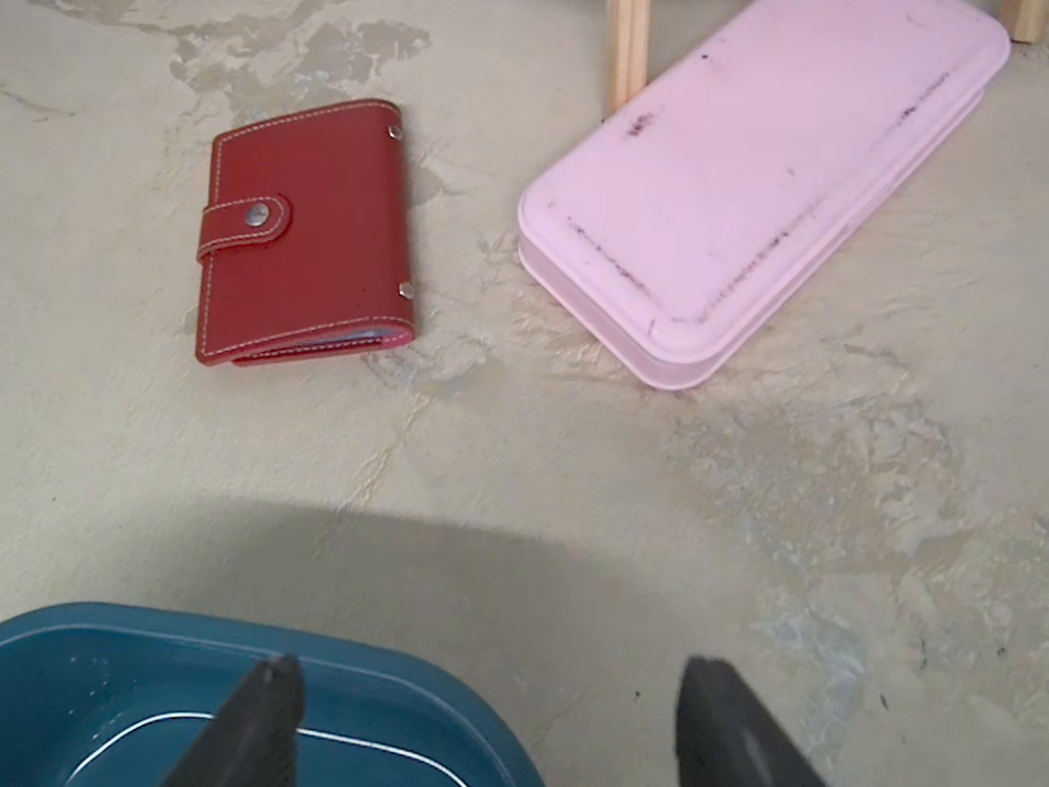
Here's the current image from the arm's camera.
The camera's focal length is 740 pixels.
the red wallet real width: 3.2 inches
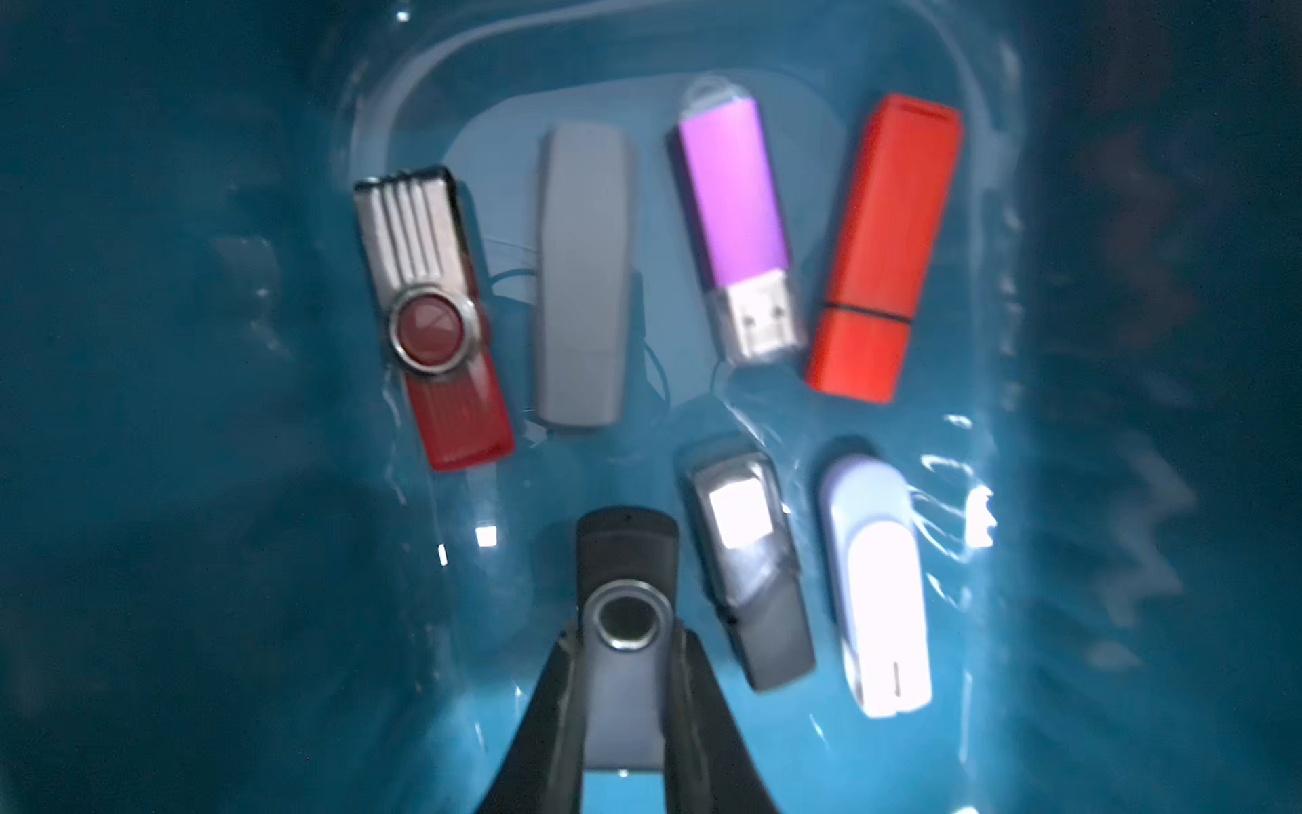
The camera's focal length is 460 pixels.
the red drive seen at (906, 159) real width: 0.7 inches
